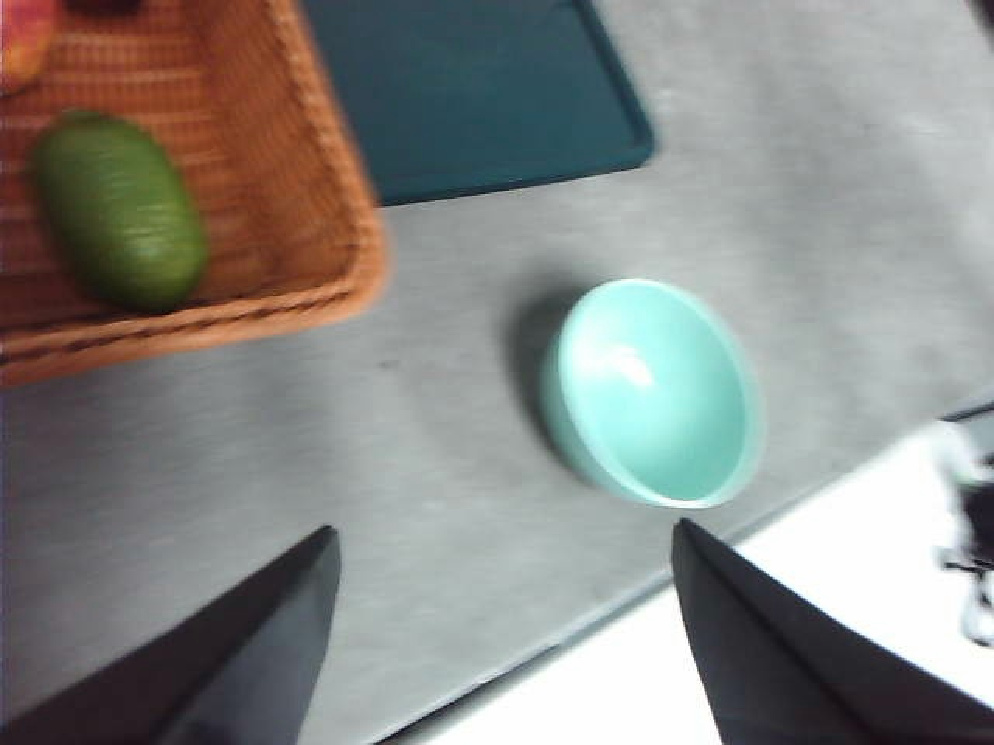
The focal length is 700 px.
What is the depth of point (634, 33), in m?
0.52
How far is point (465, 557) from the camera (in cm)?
33.3
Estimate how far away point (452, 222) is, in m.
0.39
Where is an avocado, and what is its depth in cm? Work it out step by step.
Pixel: (120, 211)
Edge pixels: (56, 245), (182, 178)
Size in pixels = sqrt((182 - 56)^2 + (245 - 178)^2) = 143 px
True size ≈ 5.1 cm
Distance = focal length * true size / size in pixels = 700 * 5.1 / 143 = 25.0 cm
